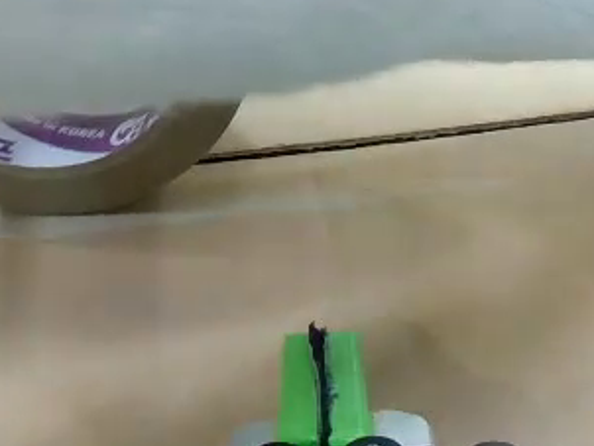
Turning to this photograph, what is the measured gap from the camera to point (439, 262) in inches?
7.78

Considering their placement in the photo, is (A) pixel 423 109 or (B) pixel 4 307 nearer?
(B) pixel 4 307

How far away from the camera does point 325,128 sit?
23.1cm

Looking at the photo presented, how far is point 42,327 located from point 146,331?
0.028 meters

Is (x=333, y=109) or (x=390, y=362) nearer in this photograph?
(x=390, y=362)

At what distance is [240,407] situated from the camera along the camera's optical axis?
164 mm

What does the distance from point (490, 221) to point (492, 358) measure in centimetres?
4.8

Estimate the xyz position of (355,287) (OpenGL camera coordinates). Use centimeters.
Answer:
(1.6, -1.7, -19.0)

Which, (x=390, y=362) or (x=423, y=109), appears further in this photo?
(x=423, y=109)

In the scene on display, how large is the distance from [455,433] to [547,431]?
2.4cm

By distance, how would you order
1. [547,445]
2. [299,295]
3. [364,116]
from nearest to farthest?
1. [547,445]
2. [299,295]
3. [364,116]

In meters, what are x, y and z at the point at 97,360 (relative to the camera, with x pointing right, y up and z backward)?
(-0.049, -0.035, -0.170)

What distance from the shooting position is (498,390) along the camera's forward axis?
0.560 ft

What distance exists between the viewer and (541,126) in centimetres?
23.8

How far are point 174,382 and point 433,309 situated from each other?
7.0cm

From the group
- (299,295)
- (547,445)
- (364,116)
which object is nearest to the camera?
(547,445)

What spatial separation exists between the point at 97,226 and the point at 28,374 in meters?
0.050

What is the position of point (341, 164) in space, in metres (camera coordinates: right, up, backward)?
(0.014, 0.018, -0.221)

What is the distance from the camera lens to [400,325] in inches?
7.18

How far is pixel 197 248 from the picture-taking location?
195 millimetres

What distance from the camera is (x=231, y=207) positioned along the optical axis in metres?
0.206

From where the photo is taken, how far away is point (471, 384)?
17.2cm

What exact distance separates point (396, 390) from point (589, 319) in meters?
0.061
